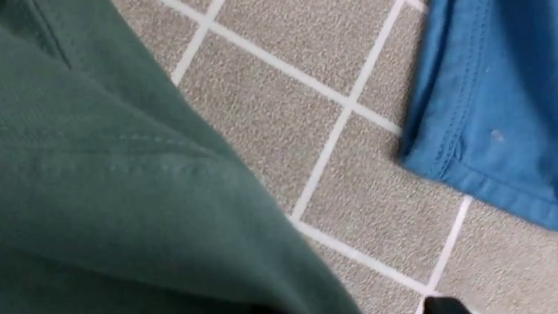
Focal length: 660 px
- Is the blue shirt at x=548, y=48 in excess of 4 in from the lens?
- yep
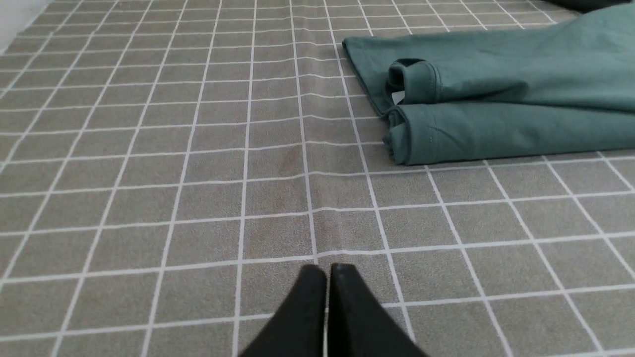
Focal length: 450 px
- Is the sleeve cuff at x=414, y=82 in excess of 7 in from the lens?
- yep
